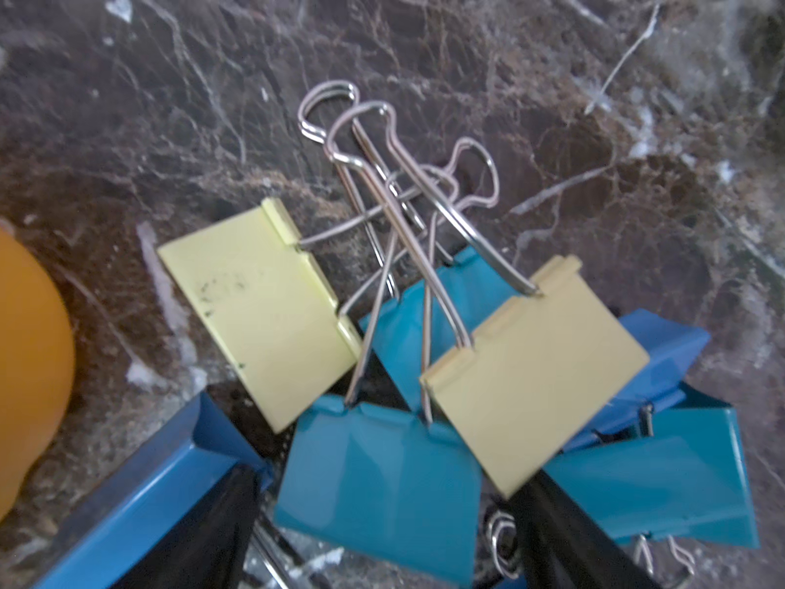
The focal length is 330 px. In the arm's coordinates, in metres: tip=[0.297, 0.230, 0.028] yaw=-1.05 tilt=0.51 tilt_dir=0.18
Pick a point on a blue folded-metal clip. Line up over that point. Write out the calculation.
Blue folded-metal clip: at (143, 499)
Where the gripper would land: (381, 483)
Gap right in the image ≈ -0.057 m
Gap up in the image ≈ 0.006 m, ignoring height (the point only appears below the landing spot because of the viewpoint)
Image right, in the arm's axes = (cos(yaw), sin(yaw)) = (cos(-1.05), sin(-1.05)) = (0.498, -0.867)
Image up, in the arm's axes = (-sin(yaw), cos(yaw)) = (0.867, 0.498)
Move = gap right × image right + gap up × image up = -0.057 × (0.498, -0.867) + 0.006 × (0.867, 0.498) = (-0.023, 0.052) m
New position = tip + move = (0.297, 0.230) + (-0.023, 0.052) = (0.274, 0.282) m
Length of the move = √((-0.023)² + 0.052²) = 0.057 m
Lined up before the move (within 0.02 m)? 0.057 ≥ 0.02, so no
